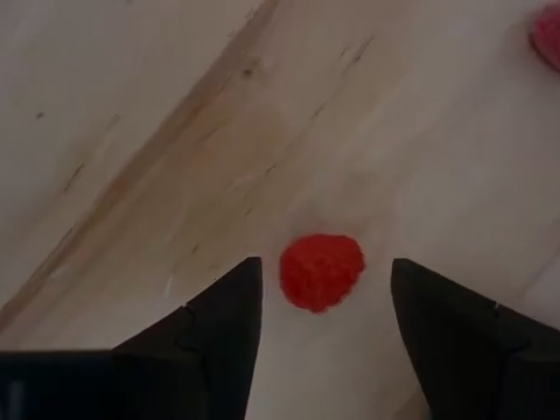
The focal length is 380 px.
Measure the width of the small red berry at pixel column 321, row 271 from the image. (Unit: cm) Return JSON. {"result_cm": 2.4}
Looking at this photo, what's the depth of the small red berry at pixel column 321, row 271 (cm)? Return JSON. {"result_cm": 11.2}
